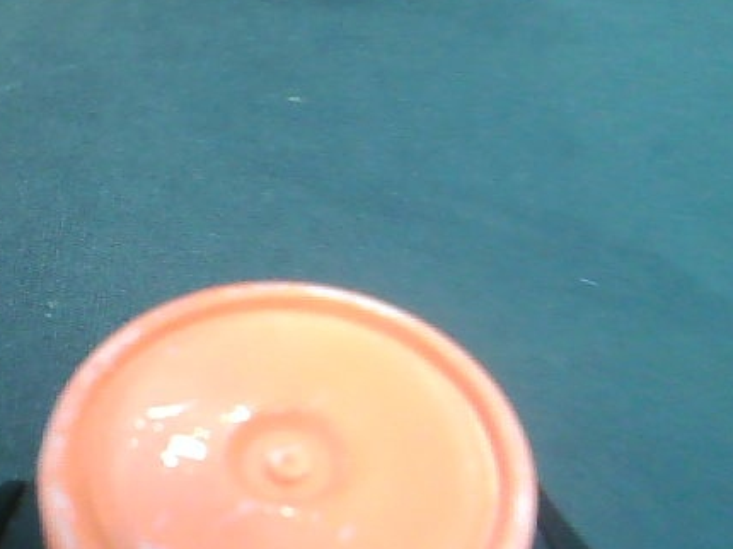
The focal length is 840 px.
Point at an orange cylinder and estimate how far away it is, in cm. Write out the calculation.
Location: (287, 479)
Opposite edges: (41, 511), (534, 511)
Apparent size = 534 - 41 = 493 px
Actual size ~ 4.5 cm
Distance = focal length * actual size / apparent size = 840 * 4.5 / 493 = 7.7 cm
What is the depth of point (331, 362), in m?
0.089
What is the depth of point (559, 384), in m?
0.347
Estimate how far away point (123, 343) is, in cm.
9.0
